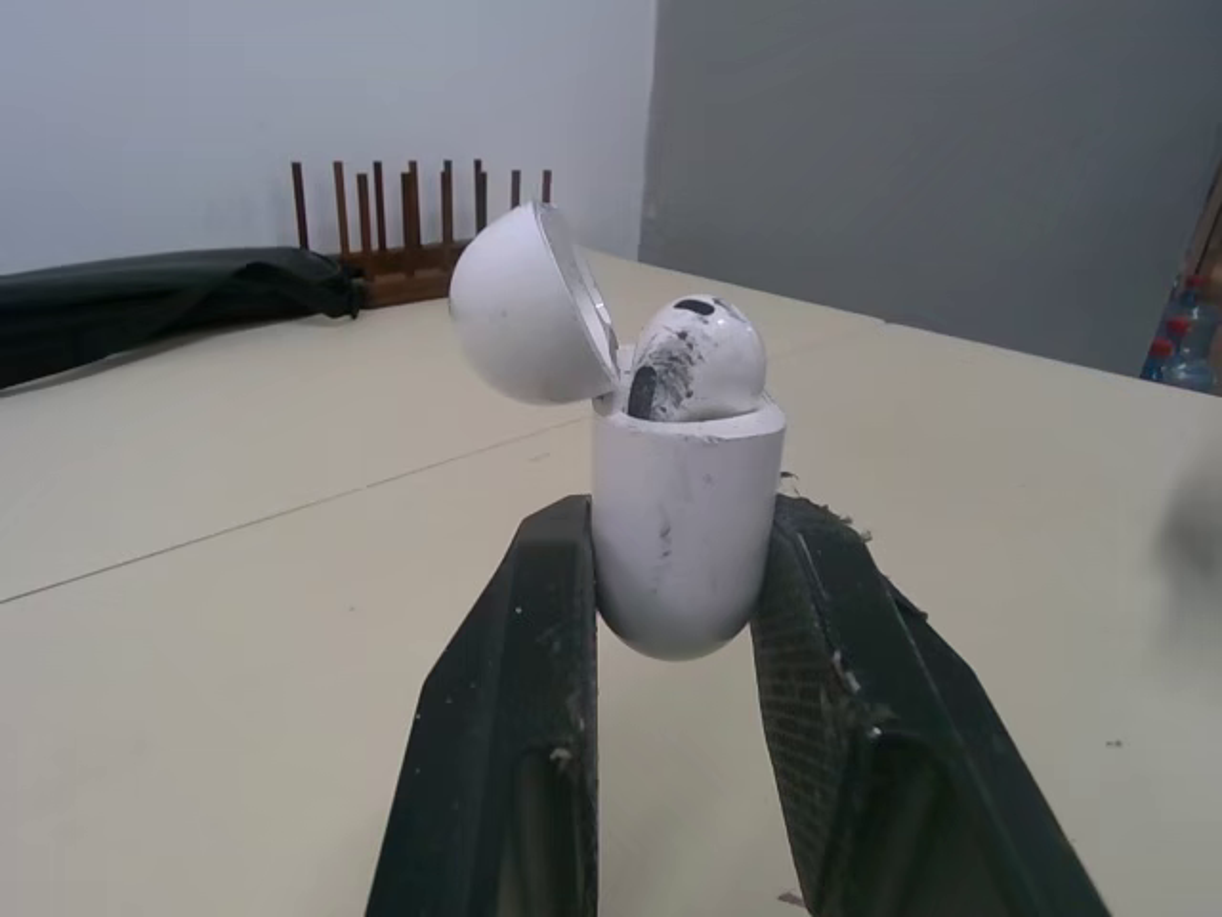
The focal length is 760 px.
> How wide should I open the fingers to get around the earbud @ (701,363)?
1.4 centimeters
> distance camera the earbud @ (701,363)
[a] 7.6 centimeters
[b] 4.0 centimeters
a
